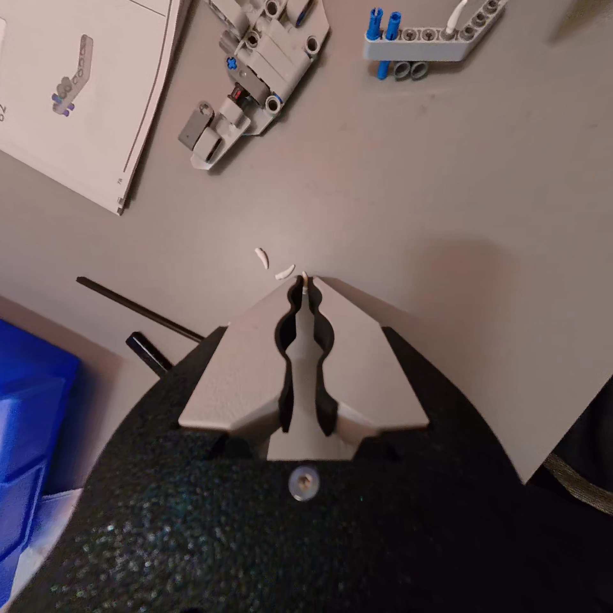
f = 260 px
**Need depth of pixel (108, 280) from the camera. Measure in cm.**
Close to 17 cm.

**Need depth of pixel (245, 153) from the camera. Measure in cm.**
Close to 15 cm.

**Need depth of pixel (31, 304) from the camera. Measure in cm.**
Close to 18 cm.

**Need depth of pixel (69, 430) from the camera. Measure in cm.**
Close to 20 cm.

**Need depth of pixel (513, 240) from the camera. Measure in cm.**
Close to 14 cm.

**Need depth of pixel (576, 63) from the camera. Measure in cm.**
Close to 12 cm.

